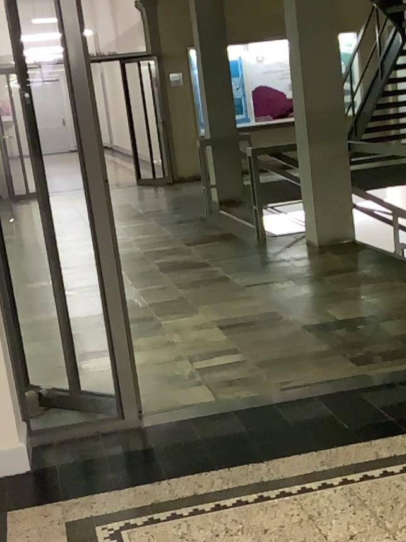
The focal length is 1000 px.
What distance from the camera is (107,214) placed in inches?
174

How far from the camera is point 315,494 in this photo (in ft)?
11.7

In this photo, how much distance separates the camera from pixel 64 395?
16.1 ft

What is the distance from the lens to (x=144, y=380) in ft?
16.4

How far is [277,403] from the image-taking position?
451 centimetres

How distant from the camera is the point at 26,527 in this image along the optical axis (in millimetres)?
3550

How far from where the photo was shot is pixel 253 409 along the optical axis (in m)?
4.48

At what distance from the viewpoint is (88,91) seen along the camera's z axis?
434 centimetres
